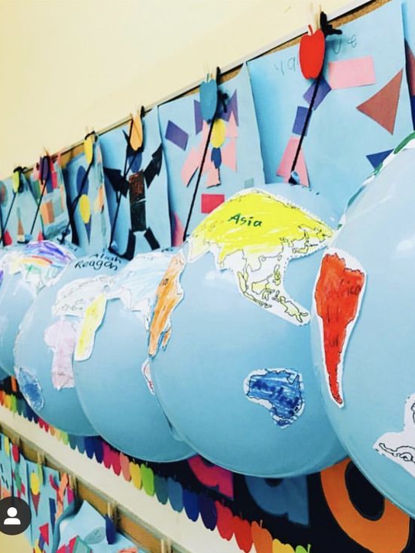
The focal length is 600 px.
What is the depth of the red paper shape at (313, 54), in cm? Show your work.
Edges: (312, 31), (312, 80)
Actual size ≈ 4.4 cm
Size in pixels = 80 - 31 = 49 px
Distance = focal length · actual size / size in pixels = 600 · 4.4 / 49 = 53.9 cm
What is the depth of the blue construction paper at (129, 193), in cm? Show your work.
Edges: (130, 120), (144, 253)
Actual size ≈ 18.9 cm
Size in pixels = √((144 - 130)² + (253 - 120)²) = 134 px
Distance = focal length · actual size / size in pixels = 600 · 18.9 / 134 = 84.6 cm
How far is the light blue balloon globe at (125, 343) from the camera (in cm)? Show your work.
Edges: (139, 254), (162, 463)
Actual size ≈ 19.3 cm
Size in pixels = √((162 - 139)² + (463 - 254)²) = 210 px
Distance = focal length · actual size / size in pixels = 600 · 19.3 / 210 = 55.1 cm
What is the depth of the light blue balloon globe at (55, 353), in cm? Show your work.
Edges: (97, 254), (67, 434)
Actual size ≈ 20.5 cm
Size in pixels = √((97 - 67)² + (434 - 254)²) = 182 px
Distance = focal length · actual size / size in pixels = 600 · 20.5 / 182 = 67.6 cm
